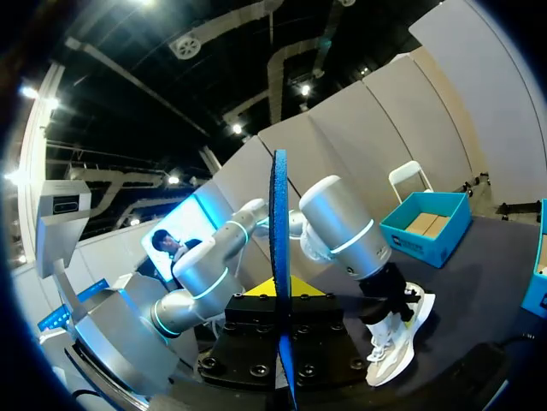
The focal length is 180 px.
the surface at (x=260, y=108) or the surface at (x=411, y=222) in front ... The surface at (x=411, y=222)
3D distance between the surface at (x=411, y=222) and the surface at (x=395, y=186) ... 1.23 m
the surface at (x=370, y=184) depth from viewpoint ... 1.94 m
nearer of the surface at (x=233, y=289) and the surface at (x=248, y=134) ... The surface at (x=233, y=289)
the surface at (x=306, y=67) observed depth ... 4.16 m
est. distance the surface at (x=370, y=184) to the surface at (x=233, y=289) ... 1.98 m
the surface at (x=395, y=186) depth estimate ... 1.83 m
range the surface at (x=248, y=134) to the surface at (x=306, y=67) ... 3.05 m
